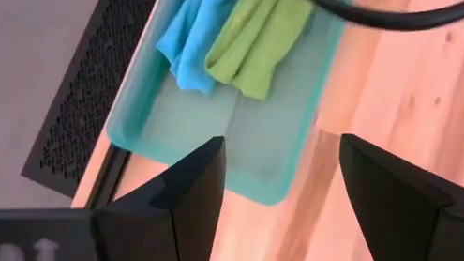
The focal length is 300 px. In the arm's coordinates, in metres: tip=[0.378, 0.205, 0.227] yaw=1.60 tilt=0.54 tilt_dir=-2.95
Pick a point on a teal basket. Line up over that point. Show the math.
Teal basket: at (264, 145)
Where the gripper would land: (283, 152)
Gap right in the image ≈ -0.021 m
Gap up in the image ≈ 0.009 m
Image right, in the arm's axes = (cos(yaw), sin(yaw)) = (cos(1.60), sin(1.60)) = (-0.029, 1.000)
Image up, in the arm's axes = (-sin(yaw), cos(yaw)) = (-1.000, -0.029)
Move = gap right * image right + gap up * image up = -0.021 * (-0.029, 1.000) + 0.009 * (-1.000, -0.029) = (-0.008, -0.021) m
Goal = tip + move = (0.378, 0.205) + (-0.008, -0.021) = (0.370, 0.184) m
Length of the move = sqrt((-0.008)^2 + (-0.021)^2) = 0.022 m
Lined up to begin with (within 0.02 m)? 0.022 >= 0.02, so no
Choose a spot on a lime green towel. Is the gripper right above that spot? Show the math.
Lime green towel: at (260, 36)
Where the gripper would land: (283, 152)
Gap right in the image ≈ -0.022 m
Gap up in the image ≈ 0.119 m
Image right, in the arm's axes = (cos(yaw), sin(yaw)) = (cos(1.60), sin(1.60)) = (-0.029, 1.000)
Image up, in the arm's axes = (-sin(yaw), cos(yaw)) = (-1.000, -0.029)
Move = gap right * image right + gap up * image up = -0.022 * (-0.029, 1.000) + 0.119 * (-1.000, -0.029) = (-0.118, -0.025) m
Goal = tip + move = (0.378, 0.205) + (-0.118, -0.025) = (0.260, 0.180) m
Length of the move = sqrt((-0.118)^2 + (-0.025)^2) = 0.121 m
Lined up (within 0.02 m)? 0.121 >= 0.02, so no
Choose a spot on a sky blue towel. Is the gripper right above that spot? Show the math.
Sky blue towel: at (200, 23)
Where the gripper would land: (283, 152)
Gap right in the image ≈ -0.080 m
Gap up in the image ≈ 0.128 m
Image right, in the arm's axes = (cos(yaw), sin(yaw)) = (cos(1.60), sin(1.60)) = (-0.029, 1.000)
Image up, in the arm's axes = (-sin(yaw), cos(yaw)) = (-1.000, -0.029)
Move = gap right * image right + gap up * image up = -0.080 * (-0.029, 1.000) + 0.128 * (-1.000, -0.029) = (-0.126, -0.084) m
Goal = tip + move = (0.378, 0.205) + (-0.126, -0.084) = (0.252, 0.121) m
Length of the move = sqrt((-0.126)^2 + (-0.084)^2) = 0.151 m
Lined up (within 0.02 m)? 0.151 >= 0.02, so no
